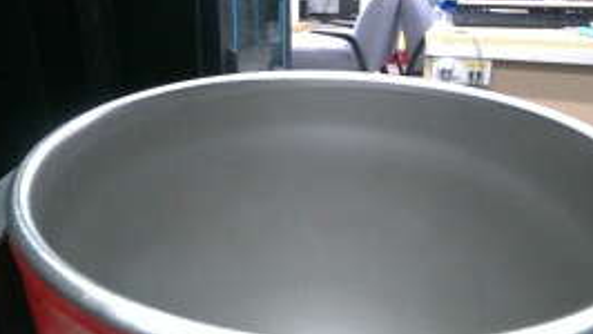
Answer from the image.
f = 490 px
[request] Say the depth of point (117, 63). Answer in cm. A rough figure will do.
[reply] about 151 cm
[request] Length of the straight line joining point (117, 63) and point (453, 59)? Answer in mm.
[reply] about 1051 mm
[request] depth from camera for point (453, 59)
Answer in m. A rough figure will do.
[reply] about 1.47 m
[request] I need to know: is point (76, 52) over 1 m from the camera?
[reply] yes
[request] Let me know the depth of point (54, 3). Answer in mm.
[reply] about 1360 mm
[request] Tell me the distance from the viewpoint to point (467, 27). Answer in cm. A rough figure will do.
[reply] about 165 cm
